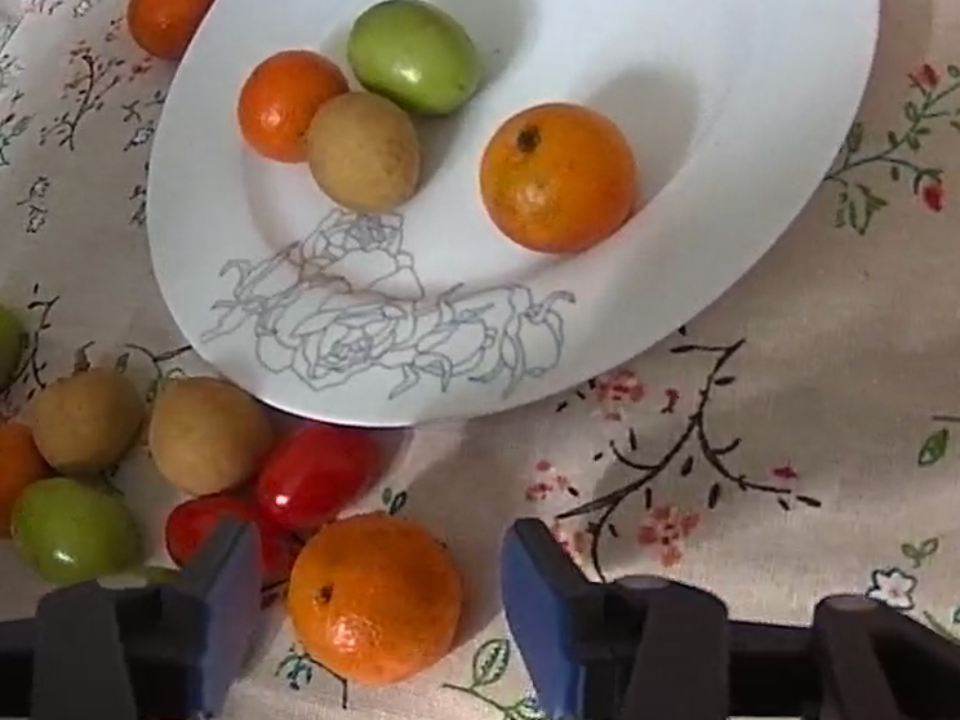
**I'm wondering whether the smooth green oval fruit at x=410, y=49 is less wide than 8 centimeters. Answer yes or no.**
yes

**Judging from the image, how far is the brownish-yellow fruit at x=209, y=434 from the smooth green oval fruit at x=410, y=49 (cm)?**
Best guess: 10 centimeters.

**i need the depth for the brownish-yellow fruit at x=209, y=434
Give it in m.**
Somewhere near 0.21 meters.

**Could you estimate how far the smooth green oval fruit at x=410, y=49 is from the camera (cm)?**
22 centimeters from the camera.

